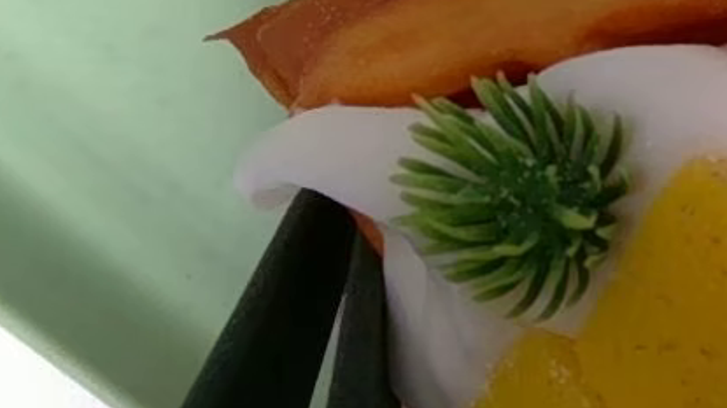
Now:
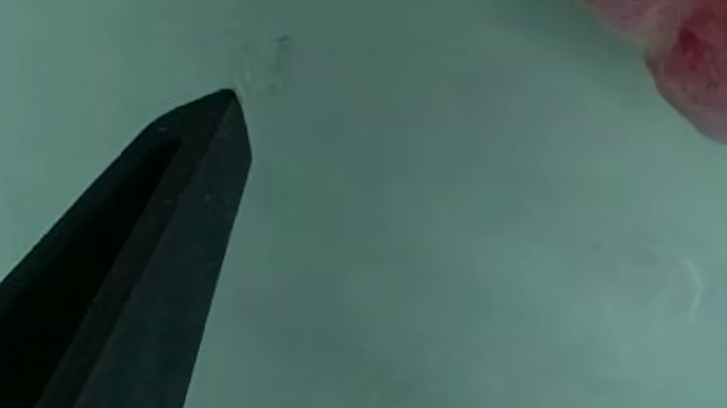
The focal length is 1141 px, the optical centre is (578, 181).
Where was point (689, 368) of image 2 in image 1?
out of view
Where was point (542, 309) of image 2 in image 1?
out of view
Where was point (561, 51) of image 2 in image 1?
out of view
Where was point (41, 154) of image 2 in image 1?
out of view
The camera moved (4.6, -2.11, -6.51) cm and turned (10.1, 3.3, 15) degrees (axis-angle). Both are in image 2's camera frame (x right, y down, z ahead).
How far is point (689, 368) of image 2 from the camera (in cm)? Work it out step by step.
Same point in image 1: out of view, so can't triangulate
Depth ≈ 19.9 cm
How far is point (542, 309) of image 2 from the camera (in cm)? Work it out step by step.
Same point in image 1: out of view, so can't triangulate
Depth ≈ 19.3 cm
